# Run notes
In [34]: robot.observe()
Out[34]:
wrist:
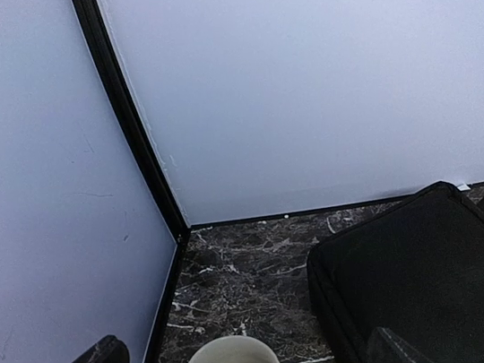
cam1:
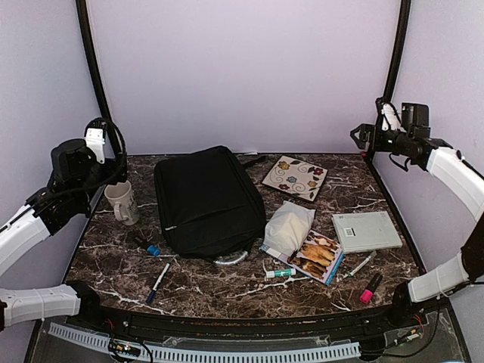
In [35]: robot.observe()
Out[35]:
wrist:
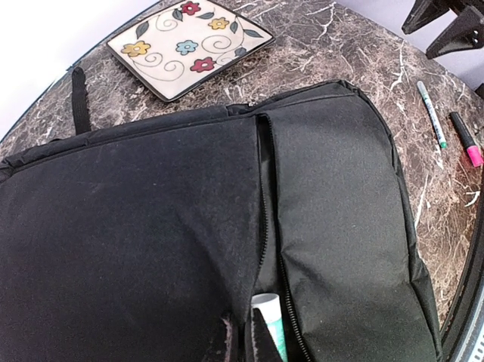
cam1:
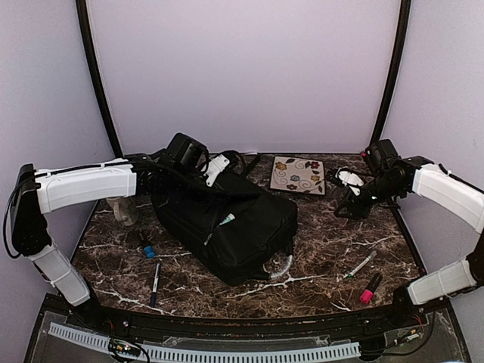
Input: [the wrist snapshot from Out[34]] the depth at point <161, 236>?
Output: roughly 24.3 inches
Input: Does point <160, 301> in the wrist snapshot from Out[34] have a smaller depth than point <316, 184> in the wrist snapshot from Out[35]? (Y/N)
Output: N
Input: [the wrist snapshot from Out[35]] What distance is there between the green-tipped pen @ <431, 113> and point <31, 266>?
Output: roughly 21.5 inches
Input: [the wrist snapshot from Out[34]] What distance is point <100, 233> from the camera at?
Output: roughly 16.6 inches
